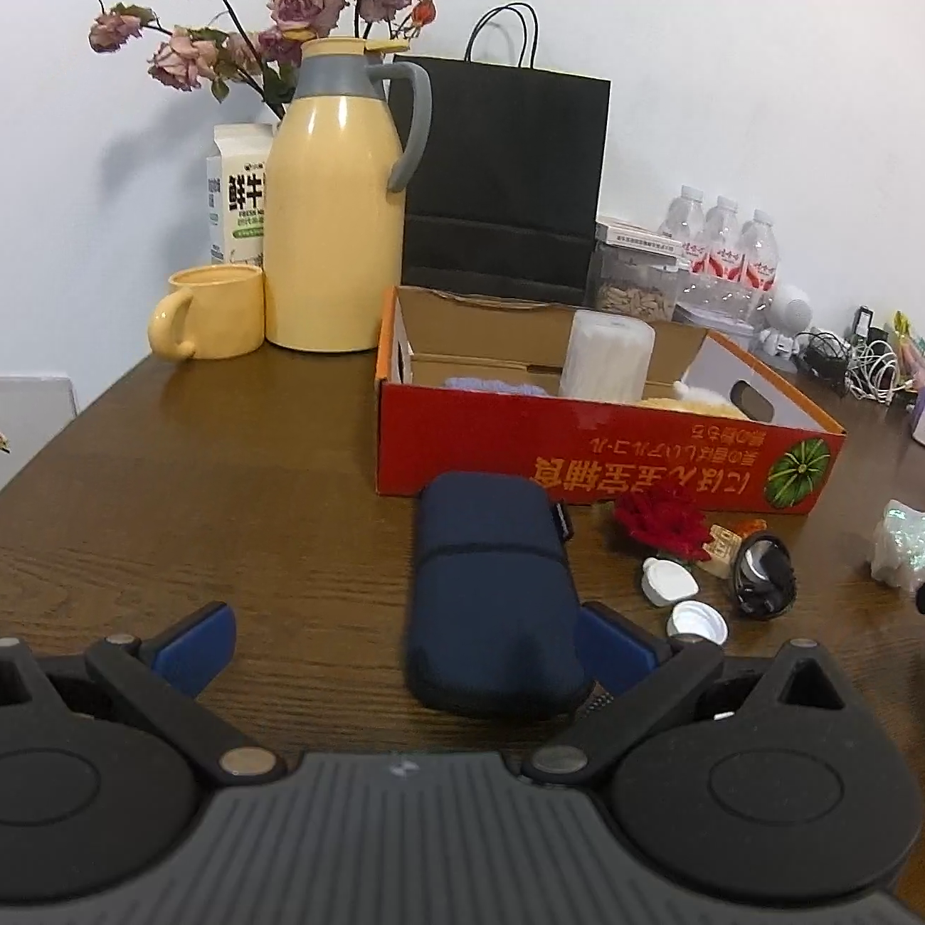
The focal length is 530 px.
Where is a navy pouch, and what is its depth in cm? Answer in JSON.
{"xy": [493, 611], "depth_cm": 20.0}
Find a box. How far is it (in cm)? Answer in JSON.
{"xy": [588, 451], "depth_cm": 28.3}
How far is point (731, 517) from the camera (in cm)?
30.6
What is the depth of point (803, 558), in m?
0.274
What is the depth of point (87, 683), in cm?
7.9
